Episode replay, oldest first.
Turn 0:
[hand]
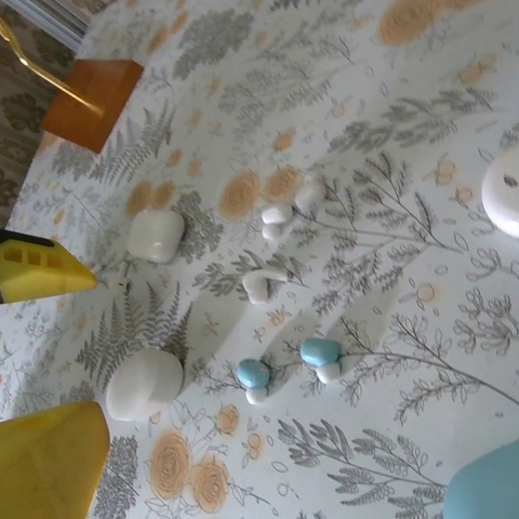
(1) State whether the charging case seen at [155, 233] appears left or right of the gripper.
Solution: left
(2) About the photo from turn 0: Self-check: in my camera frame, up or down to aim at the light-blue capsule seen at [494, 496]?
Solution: down
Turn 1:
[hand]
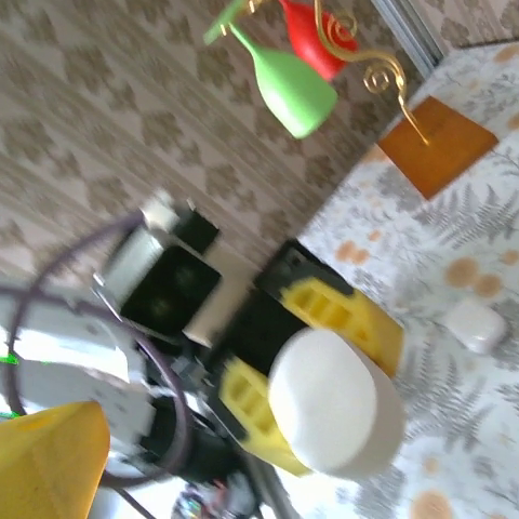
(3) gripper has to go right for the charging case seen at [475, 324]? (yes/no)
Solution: Yes.
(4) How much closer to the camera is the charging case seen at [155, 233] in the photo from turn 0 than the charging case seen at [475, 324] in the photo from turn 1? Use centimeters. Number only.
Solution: 7.0
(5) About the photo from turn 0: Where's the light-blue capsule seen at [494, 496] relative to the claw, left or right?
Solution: right
